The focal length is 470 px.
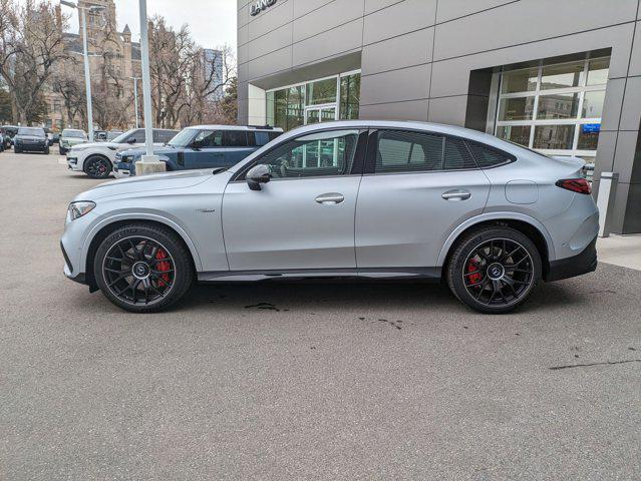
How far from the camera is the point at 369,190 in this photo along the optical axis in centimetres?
416

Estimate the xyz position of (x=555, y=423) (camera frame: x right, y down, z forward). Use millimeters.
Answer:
(1316, 1027, 2660)

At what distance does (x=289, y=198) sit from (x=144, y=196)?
4.20 feet

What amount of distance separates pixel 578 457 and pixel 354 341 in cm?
173

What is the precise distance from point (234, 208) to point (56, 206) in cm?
789

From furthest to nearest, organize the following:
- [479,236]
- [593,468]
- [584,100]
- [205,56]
[205,56], [584,100], [479,236], [593,468]

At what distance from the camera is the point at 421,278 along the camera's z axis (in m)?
4.29

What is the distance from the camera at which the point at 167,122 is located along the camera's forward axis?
6003 cm

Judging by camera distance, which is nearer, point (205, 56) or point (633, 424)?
point (633, 424)

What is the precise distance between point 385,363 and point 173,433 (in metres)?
1.51

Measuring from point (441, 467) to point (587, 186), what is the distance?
3071mm

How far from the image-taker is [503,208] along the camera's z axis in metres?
4.14

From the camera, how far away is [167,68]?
48812 millimetres

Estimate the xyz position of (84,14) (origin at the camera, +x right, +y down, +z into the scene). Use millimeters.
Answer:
(-13395, -12853, 26953)

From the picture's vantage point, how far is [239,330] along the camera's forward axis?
3928 mm

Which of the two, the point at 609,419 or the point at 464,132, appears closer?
the point at 609,419

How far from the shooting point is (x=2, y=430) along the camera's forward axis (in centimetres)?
255

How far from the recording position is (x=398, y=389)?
3.01 metres

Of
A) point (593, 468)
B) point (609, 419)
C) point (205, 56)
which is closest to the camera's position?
point (593, 468)

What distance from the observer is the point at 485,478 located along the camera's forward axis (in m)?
2.22

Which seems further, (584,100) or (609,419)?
(584,100)

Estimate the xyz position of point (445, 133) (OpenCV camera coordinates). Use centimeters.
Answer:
(114, -97, 433)

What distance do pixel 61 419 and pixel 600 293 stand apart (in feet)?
16.5
